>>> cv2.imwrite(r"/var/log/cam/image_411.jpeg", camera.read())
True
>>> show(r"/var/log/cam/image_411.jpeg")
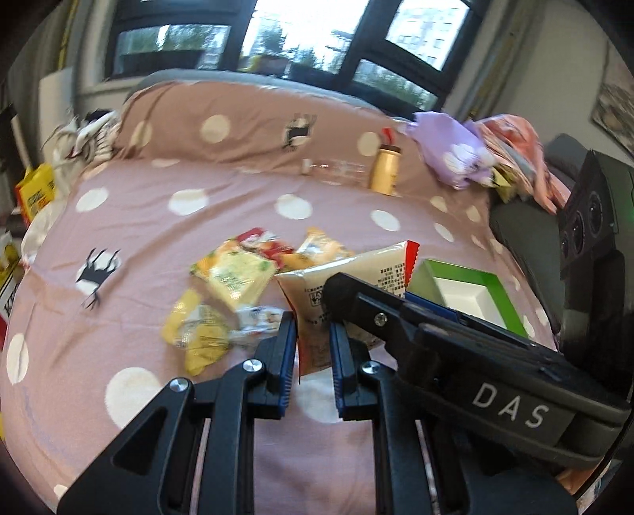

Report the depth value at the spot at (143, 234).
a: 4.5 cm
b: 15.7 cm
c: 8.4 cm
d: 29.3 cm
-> d
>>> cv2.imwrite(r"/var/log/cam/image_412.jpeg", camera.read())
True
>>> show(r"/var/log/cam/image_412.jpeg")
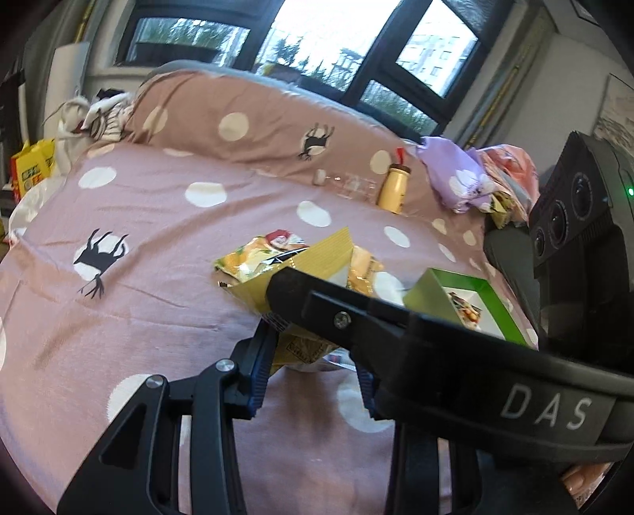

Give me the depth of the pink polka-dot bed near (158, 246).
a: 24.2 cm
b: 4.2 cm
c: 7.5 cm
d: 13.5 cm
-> a
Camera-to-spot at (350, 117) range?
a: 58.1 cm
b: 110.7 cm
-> a
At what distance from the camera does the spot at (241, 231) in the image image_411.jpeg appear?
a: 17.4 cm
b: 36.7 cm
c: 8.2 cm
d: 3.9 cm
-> b
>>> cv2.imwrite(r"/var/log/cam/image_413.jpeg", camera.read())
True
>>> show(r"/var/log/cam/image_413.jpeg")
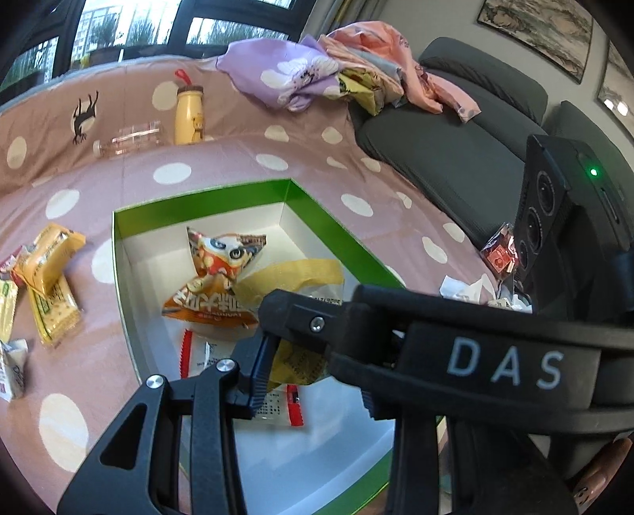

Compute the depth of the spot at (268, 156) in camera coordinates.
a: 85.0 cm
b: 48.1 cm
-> b
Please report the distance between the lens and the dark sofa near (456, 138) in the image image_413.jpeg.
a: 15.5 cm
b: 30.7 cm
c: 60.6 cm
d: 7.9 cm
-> c
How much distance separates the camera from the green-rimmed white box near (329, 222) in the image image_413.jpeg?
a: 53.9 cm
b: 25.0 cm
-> b
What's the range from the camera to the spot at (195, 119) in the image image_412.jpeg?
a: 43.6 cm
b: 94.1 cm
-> a
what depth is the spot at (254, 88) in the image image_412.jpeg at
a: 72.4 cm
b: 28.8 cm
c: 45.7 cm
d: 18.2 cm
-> c
